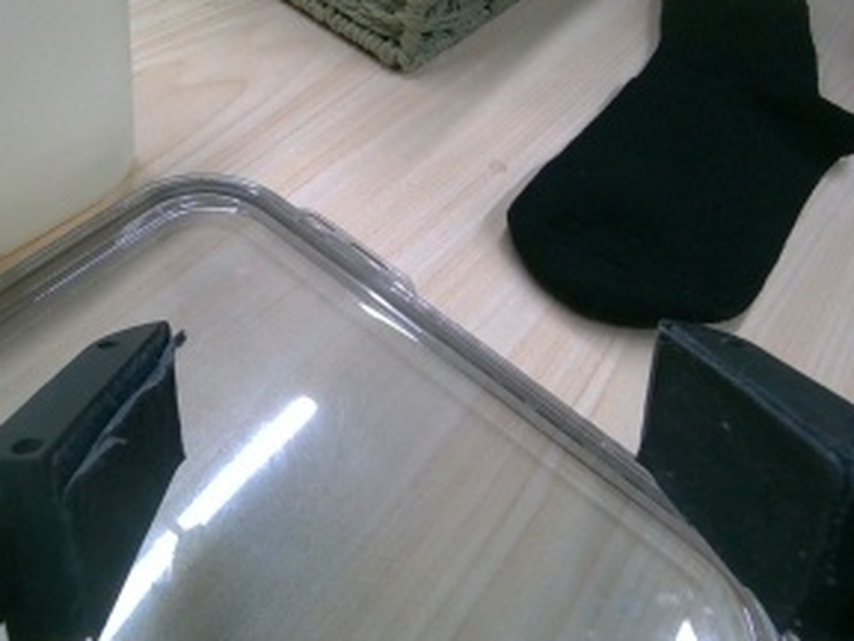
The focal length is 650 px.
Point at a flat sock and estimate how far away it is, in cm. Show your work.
Position in the image: (701, 170)
Endpoints: (613, 102), (795, 219)
Size in the image = sqrt((795 - 613)**2 + (219 - 102)**2) = 216 px
Real size ~ 7.7 cm
Depth = focal length * real size / size in the image = 650 * 7.7 / 216 = 23.2 cm
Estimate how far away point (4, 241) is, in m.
0.161
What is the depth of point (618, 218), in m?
0.209
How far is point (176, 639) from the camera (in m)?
0.127
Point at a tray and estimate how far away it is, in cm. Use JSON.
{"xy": [419, 304], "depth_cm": 18.1}
